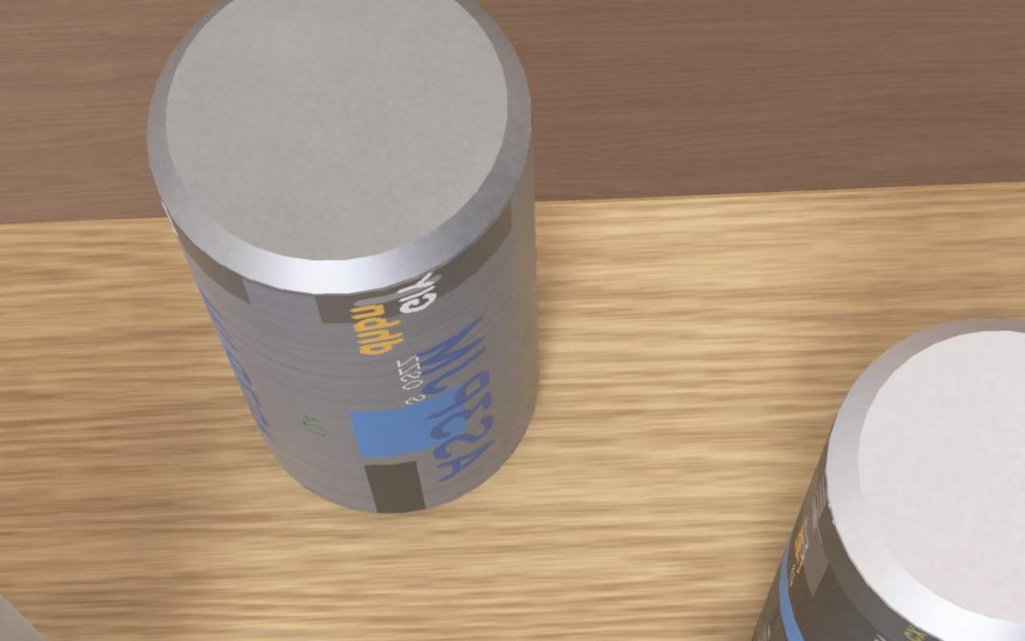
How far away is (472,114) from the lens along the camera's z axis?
303 millimetres

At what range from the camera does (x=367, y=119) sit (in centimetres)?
30.3

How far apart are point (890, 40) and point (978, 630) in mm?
1000

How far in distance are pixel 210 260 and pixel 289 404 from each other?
56mm

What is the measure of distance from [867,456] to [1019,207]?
0.187m

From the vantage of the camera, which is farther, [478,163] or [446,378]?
[446,378]

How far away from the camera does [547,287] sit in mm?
425

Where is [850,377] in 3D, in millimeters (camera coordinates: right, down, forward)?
(77, 13, 413)

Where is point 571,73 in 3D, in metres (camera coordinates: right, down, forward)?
(0.039, -0.165, 1.204)

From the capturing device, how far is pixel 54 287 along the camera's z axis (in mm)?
428

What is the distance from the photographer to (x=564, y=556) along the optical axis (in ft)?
1.304

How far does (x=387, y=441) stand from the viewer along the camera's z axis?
1.172ft

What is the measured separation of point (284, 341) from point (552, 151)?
87.3 centimetres

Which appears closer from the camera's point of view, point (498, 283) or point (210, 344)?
point (498, 283)

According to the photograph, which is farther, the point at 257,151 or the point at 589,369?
the point at 589,369

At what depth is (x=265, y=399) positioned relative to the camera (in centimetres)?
35.6

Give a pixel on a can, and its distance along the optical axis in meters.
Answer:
(360, 235), 0.294 meters

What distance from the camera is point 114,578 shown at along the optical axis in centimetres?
39.8
